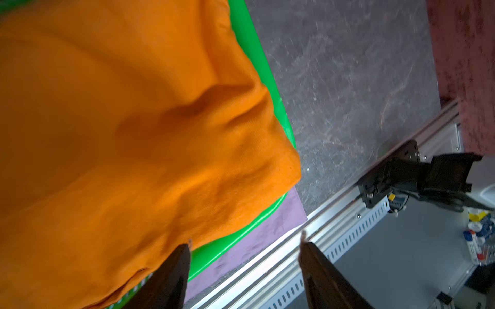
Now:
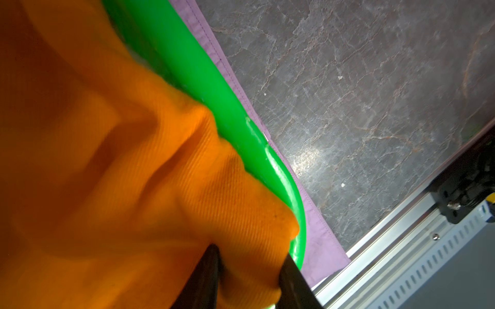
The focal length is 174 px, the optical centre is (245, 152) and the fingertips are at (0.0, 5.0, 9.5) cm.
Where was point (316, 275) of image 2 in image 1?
[285, 226]
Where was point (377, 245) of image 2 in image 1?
[324, 216]
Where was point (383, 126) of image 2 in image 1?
[335, 136]
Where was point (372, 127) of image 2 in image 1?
[329, 135]
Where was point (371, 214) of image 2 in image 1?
[322, 194]
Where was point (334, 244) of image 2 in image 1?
[299, 205]
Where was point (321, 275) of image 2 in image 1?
[288, 226]
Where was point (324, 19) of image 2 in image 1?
[310, 61]
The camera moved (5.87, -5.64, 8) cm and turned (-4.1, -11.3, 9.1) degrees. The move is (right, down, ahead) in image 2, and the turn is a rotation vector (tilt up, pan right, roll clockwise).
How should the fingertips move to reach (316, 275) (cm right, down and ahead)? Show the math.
Same point in image 1: (285, 226)
Lens distortion: small
With the camera's turn undone = (285, 226) rotated by (4.1, 11.3, -9.1) degrees = (333, 206)
Disparity in y = 206 - 275 = -69 px
Pixels from centre = 206 - 152 = 54 px
Depth = (focal length × move down - pixels from centre × move ahead) / disparity = (174 × (-5.64) - 54 × 8) / (-69) = (-981.36 - 432) / (-69) = -1413.36 / (-69) = 20.5 cm
Right of the camera ≈ 8.3 cm
Down from the camera ≈ 13.7 cm
Offset = (right, down, depth) - fingertips = (8.3, 13.7, 20.5) - (0.0, 5.0, 9.5) = (8.3, 8.7, 11.0) cm
Between the fingers? no
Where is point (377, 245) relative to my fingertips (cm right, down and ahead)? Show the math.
Same point in image 1: (324, 216)
Lens distortion: small
With the camera's turn undone = (324, 216) rotated by (4.1, 11.3, -9.1) degrees = (377, 192)
Disparity in y = 192 - 245 = -53 px
Pixels from centre = 192 - 152 = 40 px
Depth = (focal length × move down - pixels from centre × move ahead) / disparity = (174 × (-5.64) - 40 × 8) / (-53) = (-981.36 - 320) / (-53) = -1301.36 / (-53) = 24.6 cm
Right of the camera ≈ 18.7 cm
Down from the camera ≈ 12.4 cm
Offset = (right, down, depth) - fingertips = (18.7, 12.4, 24.6) - (0.0, 5.0, 9.5) = (18.7, 7.4, 15.1) cm
Between the fingers? no
